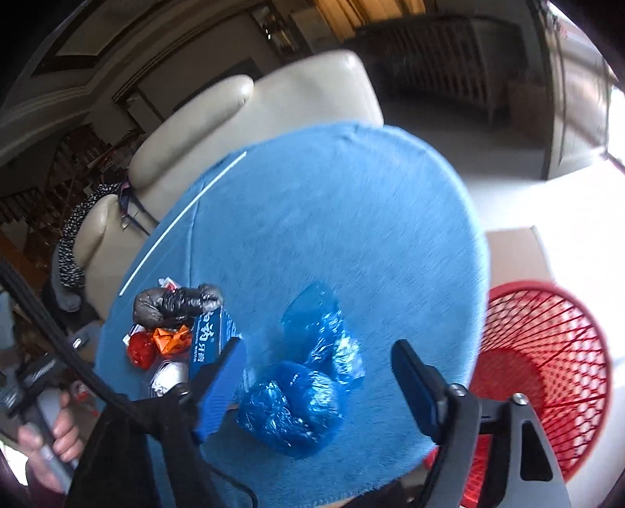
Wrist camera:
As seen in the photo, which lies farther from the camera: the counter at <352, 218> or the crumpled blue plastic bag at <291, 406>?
counter
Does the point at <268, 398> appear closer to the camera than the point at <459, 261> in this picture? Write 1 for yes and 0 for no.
1
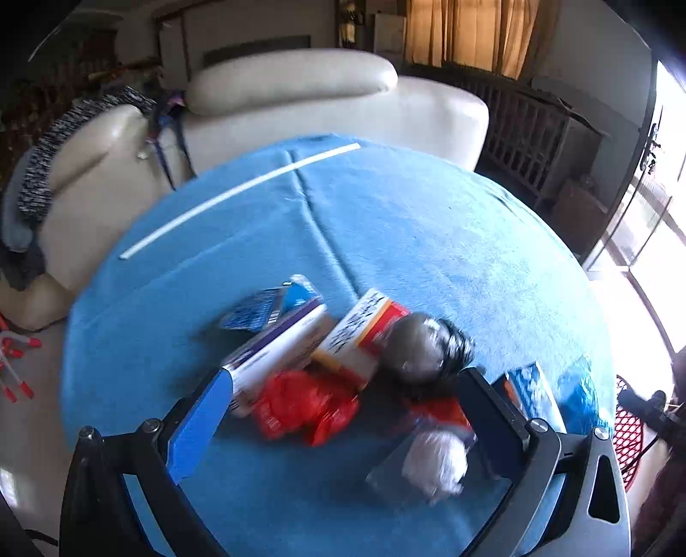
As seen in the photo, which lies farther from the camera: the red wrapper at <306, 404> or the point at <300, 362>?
point at <300, 362>
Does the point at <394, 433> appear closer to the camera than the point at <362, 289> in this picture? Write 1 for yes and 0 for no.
1
